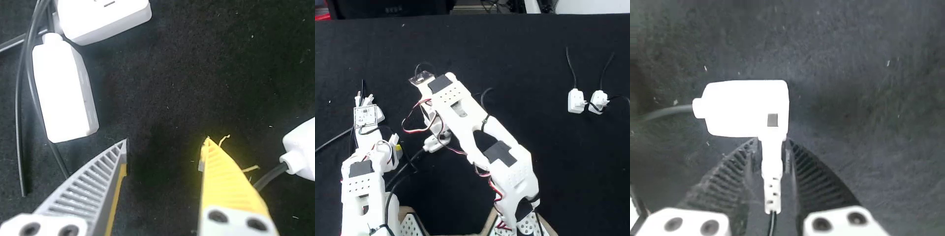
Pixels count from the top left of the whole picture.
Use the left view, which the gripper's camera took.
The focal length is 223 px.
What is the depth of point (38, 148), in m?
0.14
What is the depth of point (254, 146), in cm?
14.1
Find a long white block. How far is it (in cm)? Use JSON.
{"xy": [64, 93], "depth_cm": 11.1}
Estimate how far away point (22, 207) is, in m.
0.14
